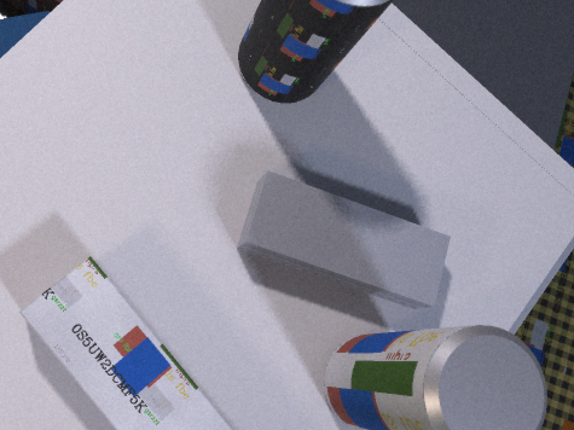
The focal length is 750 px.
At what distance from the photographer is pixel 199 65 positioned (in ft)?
1.405

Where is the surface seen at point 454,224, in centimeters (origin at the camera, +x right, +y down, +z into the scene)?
(10.1, 0.5, 45.2)

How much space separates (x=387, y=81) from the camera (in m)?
0.458

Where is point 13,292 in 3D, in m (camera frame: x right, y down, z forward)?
(-0.141, 0.040, 0.379)

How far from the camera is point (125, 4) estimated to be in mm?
423

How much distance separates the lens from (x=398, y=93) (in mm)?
458

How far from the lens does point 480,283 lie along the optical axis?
44.9 centimetres

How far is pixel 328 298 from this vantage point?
1.386 ft

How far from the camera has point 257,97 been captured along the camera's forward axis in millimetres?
434

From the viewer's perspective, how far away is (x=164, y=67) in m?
0.423

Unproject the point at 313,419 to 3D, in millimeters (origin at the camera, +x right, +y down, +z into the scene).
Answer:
(14, 112, 408)

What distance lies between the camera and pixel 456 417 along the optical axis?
0.287 metres
